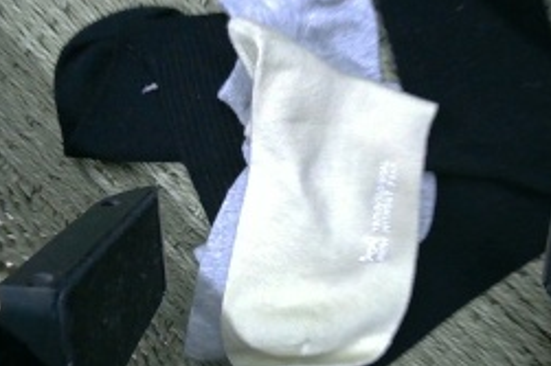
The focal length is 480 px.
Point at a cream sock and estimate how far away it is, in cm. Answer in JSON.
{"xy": [325, 248], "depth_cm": 19.4}
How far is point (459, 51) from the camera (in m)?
0.214
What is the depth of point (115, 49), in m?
0.223
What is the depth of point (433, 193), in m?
0.212
